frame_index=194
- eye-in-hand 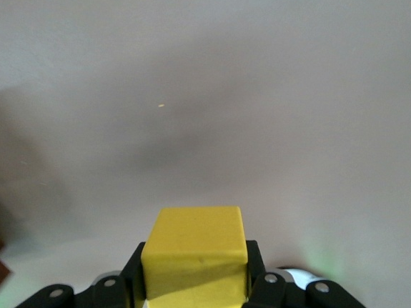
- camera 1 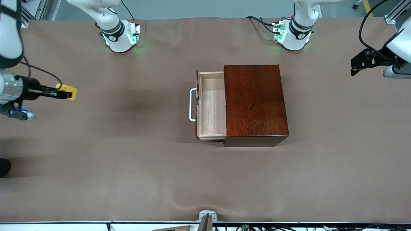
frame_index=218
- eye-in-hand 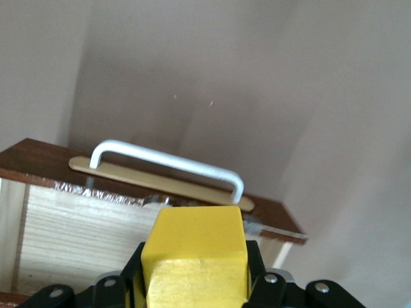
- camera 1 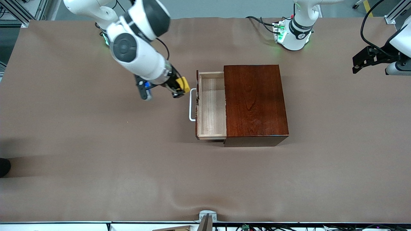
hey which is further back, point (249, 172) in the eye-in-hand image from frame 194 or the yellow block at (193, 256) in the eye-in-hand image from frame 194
point (249, 172) in the eye-in-hand image from frame 194

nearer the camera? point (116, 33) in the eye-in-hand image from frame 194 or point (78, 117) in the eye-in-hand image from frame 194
point (116, 33) in the eye-in-hand image from frame 194

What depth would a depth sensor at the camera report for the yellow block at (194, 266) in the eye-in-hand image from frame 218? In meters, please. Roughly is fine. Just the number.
0.12

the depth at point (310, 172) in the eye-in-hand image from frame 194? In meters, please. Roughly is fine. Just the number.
0.51

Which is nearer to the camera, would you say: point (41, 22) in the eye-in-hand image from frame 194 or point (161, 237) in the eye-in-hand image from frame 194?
point (161, 237) in the eye-in-hand image from frame 194

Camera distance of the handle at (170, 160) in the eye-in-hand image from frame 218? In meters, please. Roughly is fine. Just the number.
0.29

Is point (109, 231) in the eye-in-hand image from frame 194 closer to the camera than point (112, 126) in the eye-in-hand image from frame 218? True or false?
false

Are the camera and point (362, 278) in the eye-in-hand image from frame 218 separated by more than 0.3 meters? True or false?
true

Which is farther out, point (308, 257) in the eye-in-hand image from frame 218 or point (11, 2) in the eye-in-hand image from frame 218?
point (308, 257) in the eye-in-hand image from frame 218

